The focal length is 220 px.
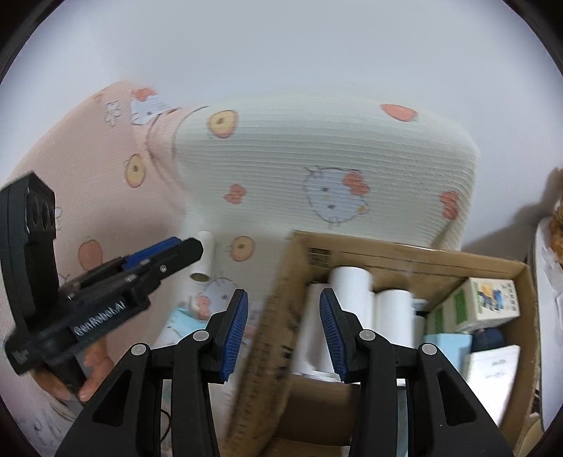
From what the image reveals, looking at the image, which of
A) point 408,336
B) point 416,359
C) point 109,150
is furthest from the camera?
point 109,150

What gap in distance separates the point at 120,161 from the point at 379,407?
1.766ft

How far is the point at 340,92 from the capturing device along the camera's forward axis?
0.829 ft

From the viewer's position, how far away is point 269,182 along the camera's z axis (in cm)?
36.1

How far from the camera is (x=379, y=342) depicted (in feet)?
0.230

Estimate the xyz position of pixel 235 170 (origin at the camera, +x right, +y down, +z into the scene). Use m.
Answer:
(-0.079, -0.115, 0.361)

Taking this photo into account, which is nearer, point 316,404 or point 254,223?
point 316,404

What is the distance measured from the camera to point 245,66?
0.975ft

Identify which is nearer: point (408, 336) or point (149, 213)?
point (408, 336)

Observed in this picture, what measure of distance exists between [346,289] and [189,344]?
0.475 ft

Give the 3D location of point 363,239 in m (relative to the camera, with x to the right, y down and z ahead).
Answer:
(0.069, 0.002, 0.172)

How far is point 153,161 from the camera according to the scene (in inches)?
15.90

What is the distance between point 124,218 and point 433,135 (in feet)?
1.905

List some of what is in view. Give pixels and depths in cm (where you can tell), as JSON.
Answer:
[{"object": "cardboard box", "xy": [394, 250], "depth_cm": 16.8}, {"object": "green-and-white carton", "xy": [482, 302]}]

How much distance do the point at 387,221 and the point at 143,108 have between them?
566 mm

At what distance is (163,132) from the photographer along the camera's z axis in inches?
13.83

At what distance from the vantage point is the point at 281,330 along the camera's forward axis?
0.165m

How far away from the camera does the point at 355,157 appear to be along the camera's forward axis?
269mm
